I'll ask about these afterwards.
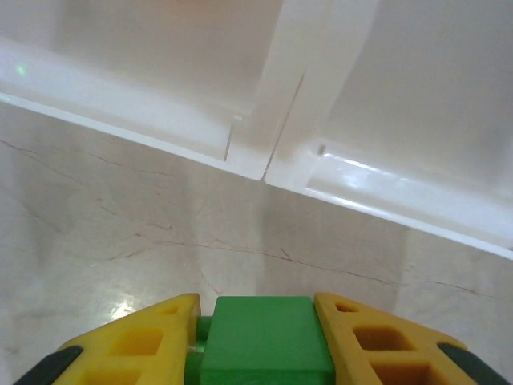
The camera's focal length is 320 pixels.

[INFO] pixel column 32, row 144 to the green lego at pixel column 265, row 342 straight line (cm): 15
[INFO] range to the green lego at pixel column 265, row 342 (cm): 8
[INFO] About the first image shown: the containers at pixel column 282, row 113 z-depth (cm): 9
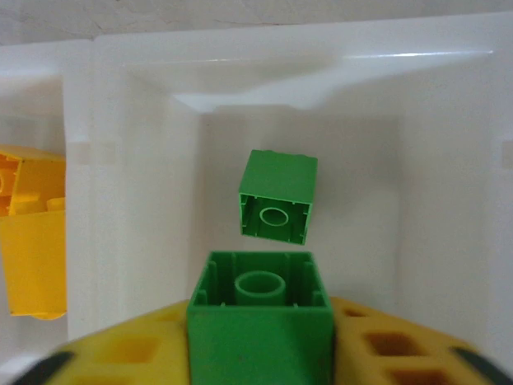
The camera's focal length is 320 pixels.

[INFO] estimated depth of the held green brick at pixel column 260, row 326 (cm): 7
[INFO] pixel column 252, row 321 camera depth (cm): 7
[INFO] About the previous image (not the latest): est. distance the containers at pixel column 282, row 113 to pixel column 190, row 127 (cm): 4
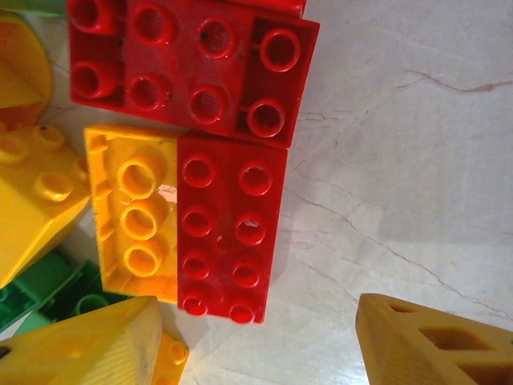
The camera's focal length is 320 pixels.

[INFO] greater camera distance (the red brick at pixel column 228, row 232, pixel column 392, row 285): pixel column 392, row 285
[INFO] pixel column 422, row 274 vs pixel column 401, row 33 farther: pixel column 422, row 274
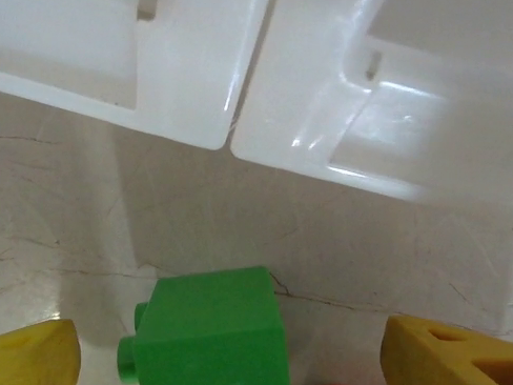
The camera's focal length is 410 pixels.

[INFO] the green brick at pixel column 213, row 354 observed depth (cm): 8
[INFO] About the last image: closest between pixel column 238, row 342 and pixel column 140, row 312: pixel column 238, row 342
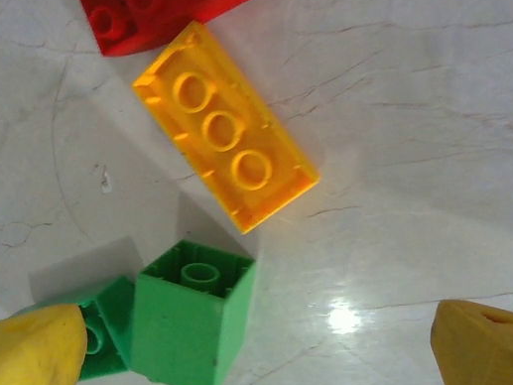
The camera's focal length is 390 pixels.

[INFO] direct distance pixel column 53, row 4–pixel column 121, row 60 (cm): 4
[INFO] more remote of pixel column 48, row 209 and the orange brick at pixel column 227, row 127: pixel column 48, row 209
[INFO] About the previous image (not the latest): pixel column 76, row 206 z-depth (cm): 10
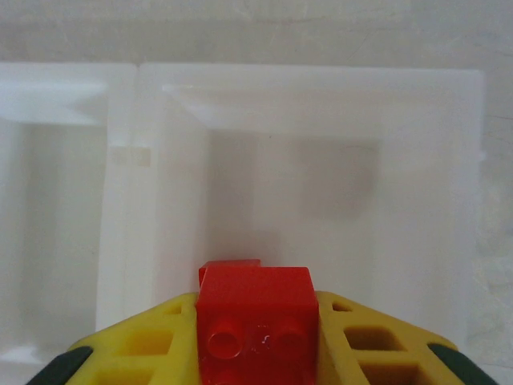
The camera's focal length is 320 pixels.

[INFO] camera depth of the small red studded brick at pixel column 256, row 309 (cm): 8
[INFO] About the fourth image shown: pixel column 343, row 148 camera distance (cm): 6
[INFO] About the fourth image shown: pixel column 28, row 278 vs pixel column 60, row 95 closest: pixel column 60, row 95
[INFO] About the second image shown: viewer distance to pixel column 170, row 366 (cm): 6
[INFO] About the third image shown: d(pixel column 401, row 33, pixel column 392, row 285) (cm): 9
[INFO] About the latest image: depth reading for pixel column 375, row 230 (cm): 18
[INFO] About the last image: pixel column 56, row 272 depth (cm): 20
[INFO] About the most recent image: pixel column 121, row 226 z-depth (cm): 11
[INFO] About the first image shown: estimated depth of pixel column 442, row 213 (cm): 12
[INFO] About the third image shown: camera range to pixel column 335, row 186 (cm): 11
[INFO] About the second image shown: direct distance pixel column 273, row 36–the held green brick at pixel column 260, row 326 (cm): 7
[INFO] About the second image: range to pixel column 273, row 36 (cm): 9
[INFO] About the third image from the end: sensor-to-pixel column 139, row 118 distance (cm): 7
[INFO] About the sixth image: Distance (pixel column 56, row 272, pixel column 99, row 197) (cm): 6
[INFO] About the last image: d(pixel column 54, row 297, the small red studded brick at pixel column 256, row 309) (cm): 18
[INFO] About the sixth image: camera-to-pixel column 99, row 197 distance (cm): 20
